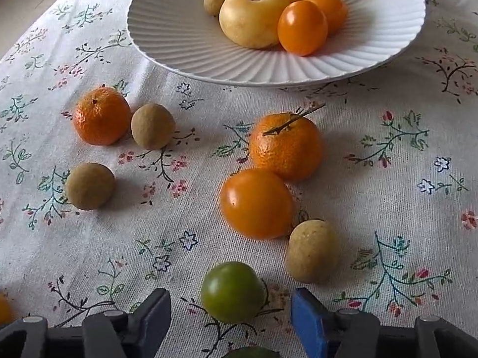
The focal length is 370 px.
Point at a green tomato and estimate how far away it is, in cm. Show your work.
Pixel: (234, 291)
Opposite edges: (210, 271), (255, 316)
Apparent span = sqrt((255 - 210)^2 + (316 - 271)^2) = 64 px
Actual span: about 2.7 cm
Distance = focal length * actual span / apparent span = 370 * 2.7 / 64 = 15.6 cm
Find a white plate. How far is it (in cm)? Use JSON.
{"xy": [178, 38], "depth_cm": 22.6}
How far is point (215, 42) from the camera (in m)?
0.232
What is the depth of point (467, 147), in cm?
17.6
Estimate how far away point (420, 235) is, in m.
0.158
